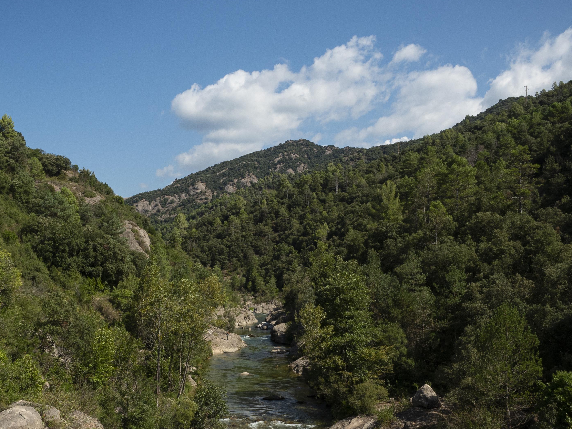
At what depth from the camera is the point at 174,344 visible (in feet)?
109

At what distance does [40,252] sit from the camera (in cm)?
5194

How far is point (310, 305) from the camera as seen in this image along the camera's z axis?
163ft

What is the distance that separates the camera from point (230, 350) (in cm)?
6824

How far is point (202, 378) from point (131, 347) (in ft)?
41.1

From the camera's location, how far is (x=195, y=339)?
34088 mm

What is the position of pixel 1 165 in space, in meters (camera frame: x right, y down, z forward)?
(-46.87, -7.81, 72.87)

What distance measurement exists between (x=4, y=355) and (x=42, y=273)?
3060 cm

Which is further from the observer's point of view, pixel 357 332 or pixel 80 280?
pixel 80 280

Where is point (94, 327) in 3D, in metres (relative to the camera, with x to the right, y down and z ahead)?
(-12.43, 7.39, 27.99)

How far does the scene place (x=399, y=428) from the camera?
32729mm

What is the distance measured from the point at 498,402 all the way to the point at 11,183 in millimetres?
68922

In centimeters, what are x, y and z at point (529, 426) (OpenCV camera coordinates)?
(1502, 1323, 2786)

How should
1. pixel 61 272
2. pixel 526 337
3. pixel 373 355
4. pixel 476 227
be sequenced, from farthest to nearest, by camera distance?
pixel 476 227 → pixel 61 272 → pixel 373 355 → pixel 526 337

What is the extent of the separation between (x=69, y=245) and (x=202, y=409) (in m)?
35.1

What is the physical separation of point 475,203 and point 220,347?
45281 mm

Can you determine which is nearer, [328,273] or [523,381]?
[523,381]

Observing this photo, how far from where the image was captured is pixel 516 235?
56.4 metres

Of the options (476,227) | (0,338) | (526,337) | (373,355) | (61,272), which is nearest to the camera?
(0,338)

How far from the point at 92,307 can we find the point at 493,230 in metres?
49.6

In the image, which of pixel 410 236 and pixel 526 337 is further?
pixel 410 236

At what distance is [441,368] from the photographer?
37.8 m

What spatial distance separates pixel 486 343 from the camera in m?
29.3
